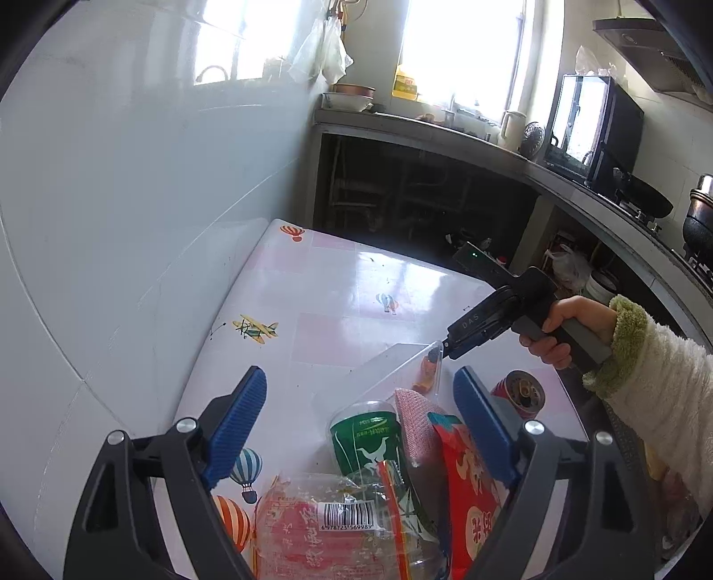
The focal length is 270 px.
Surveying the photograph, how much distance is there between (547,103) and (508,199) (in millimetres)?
694

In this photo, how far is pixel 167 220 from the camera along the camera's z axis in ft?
0.723

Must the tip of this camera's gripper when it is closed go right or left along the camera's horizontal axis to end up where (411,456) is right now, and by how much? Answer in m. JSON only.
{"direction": "right", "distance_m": 0.044}

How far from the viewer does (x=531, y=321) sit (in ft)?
0.727

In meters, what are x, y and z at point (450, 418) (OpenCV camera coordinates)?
(0.083, 0.106, 0.216)

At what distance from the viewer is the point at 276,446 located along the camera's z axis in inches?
9.10

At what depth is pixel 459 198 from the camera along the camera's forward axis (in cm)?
133.8

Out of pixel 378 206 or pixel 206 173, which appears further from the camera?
pixel 378 206

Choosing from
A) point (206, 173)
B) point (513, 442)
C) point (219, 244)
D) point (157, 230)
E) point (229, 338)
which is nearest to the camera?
point (513, 442)

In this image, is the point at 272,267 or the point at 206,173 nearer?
the point at 206,173

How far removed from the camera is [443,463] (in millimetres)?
183

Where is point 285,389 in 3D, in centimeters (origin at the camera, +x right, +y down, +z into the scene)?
(-7.9, 10.1, 28.7)

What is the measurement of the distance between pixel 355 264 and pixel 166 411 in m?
0.406

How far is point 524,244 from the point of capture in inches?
40.04

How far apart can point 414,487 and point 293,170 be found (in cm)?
86.8

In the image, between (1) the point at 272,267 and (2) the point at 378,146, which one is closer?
(1) the point at 272,267

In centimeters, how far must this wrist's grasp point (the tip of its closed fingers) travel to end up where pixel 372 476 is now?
10.9

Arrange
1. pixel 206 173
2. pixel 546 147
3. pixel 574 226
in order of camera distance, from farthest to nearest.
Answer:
1. pixel 546 147
2. pixel 574 226
3. pixel 206 173

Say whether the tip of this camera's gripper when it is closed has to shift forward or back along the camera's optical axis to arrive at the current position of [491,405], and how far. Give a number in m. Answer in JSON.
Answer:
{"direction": "back", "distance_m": 0.047}

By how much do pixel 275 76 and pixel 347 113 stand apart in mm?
569

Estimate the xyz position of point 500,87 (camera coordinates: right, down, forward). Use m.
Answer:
(0.885, -1.298, 1.118)

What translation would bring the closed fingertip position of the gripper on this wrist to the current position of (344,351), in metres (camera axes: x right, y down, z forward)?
(-0.015, 0.033, 0.218)

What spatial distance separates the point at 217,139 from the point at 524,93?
5.943ft

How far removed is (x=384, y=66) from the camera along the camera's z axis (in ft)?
3.660

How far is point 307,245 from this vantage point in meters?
0.552

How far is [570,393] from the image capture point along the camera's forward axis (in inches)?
13.64

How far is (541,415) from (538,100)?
68.92 inches
